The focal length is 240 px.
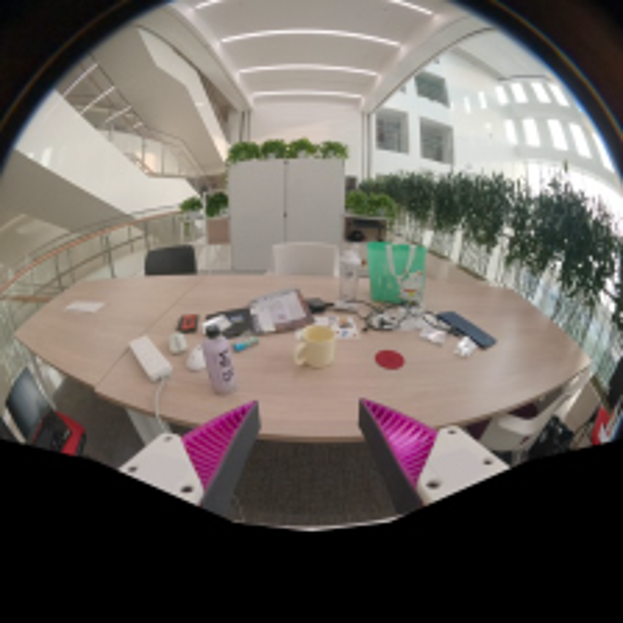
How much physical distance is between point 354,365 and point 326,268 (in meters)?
0.882

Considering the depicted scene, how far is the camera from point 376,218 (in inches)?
129.06

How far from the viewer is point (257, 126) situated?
634.3 centimetres

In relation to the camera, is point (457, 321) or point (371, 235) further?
point (371, 235)

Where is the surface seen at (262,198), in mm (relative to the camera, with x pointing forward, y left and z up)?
(2970, 672, 1490)

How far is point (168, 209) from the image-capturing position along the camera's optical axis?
4205 millimetres

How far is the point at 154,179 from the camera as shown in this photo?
3.453 meters

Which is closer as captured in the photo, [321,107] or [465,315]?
[465,315]

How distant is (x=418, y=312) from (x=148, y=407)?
994mm

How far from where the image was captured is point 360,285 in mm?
1253

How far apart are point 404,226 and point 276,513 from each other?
16.258 ft

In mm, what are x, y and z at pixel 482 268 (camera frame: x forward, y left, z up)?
(2814, -2425, 598)

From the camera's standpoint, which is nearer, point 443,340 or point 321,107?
point 443,340

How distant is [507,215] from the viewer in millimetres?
2098

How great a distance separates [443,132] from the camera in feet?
15.987

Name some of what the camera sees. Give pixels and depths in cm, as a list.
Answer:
- yellow cup (318, 346): 62.3 cm
- long wooden table (112, 357): 59.4 cm
- laptop (276, 312): 90.2 cm

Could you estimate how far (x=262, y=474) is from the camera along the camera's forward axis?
1.219m

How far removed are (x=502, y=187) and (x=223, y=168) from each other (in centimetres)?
722.1
